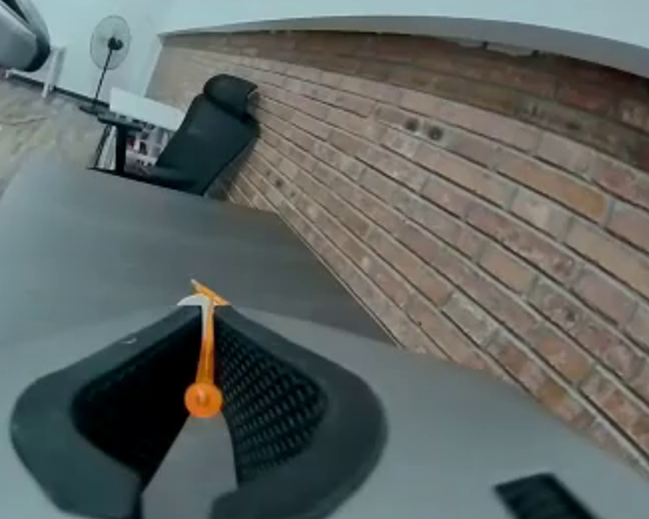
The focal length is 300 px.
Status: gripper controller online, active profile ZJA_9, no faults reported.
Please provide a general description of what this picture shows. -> The picture shows a tilted view of a room from above a grey surface, with a dark gripper-like object and an orange item in the foreground, and a black chair, a fan and a long wall in the background.
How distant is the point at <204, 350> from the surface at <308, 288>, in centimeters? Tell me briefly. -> Looks like 62.7 cm.
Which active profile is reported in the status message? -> ZJA_9
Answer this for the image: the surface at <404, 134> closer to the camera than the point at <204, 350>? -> no
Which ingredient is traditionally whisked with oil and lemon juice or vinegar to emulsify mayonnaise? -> Egg yolk
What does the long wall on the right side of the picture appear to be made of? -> It appears to be made of brick.
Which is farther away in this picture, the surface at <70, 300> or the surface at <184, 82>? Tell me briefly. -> The surface at <184, 82> is further away.
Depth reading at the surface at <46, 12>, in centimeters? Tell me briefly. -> 165.0 cm from the camera.
